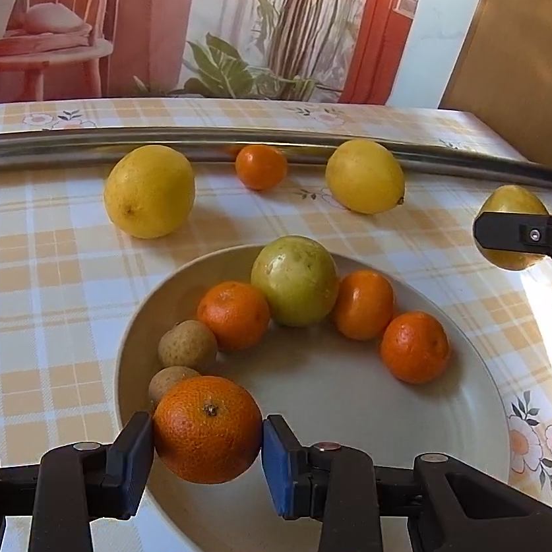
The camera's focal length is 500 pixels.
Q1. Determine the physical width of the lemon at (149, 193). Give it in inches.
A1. 2.1 inches

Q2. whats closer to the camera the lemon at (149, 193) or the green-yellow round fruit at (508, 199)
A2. the green-yellow round fruit

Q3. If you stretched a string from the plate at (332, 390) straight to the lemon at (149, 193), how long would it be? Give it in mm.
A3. 147 millimetres

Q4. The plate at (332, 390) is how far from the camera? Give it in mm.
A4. 245 millimetres

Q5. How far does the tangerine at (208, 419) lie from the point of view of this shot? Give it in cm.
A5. 14.6 centimetres

